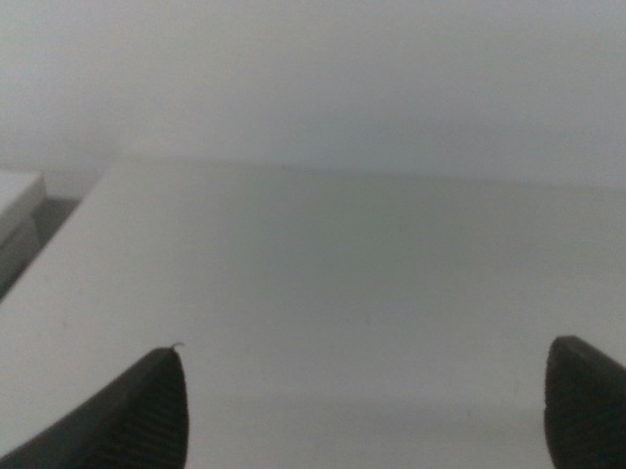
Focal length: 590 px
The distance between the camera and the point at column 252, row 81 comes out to 59cm.
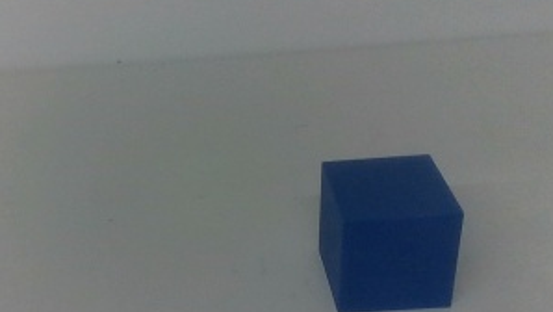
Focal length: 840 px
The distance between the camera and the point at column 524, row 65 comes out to 60cm.
